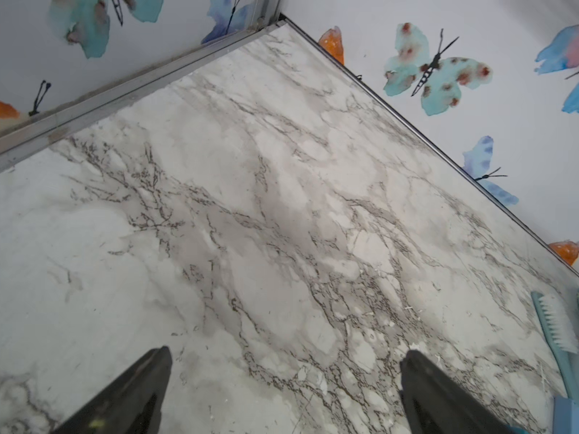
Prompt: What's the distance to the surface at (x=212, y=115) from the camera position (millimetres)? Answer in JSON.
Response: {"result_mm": 256}

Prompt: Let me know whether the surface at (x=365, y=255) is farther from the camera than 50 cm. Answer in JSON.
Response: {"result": false}

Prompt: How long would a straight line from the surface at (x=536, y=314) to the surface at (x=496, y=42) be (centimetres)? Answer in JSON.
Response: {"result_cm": 34.8}

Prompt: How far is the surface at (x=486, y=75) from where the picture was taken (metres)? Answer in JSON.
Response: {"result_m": 0.367}

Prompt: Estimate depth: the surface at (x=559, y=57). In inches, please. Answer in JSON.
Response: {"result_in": 12.8}

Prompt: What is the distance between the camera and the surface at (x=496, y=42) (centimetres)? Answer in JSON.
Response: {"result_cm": 34.2}

